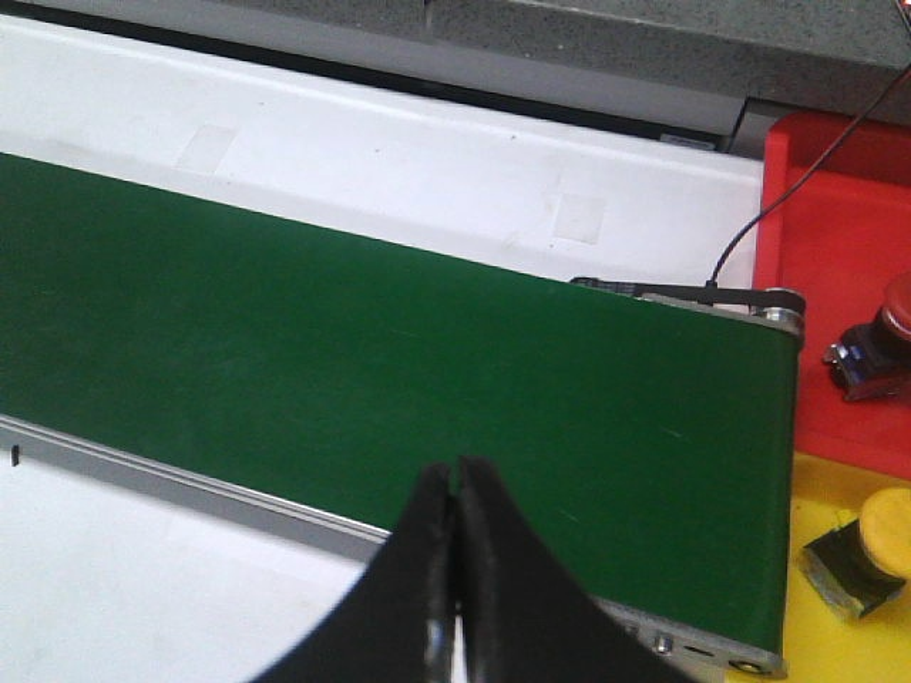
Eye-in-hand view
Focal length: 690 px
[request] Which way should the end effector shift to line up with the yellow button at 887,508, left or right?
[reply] right
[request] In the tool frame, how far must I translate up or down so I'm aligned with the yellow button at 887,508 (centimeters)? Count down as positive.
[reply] 10.1
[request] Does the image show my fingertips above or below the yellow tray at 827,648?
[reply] above
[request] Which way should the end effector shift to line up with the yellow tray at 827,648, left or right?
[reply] right
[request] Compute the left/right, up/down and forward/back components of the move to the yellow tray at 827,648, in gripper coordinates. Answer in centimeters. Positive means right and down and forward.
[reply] (17.4, 18.6, 15.4)
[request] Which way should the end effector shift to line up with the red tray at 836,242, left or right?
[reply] right
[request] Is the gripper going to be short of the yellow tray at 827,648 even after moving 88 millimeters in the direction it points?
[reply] yes
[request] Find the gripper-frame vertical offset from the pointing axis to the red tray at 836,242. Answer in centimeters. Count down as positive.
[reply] 3.7
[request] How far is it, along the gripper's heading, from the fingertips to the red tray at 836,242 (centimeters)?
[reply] 33.9
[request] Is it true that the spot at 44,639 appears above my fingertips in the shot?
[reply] no
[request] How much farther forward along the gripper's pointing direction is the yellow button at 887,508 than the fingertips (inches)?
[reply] 5.7
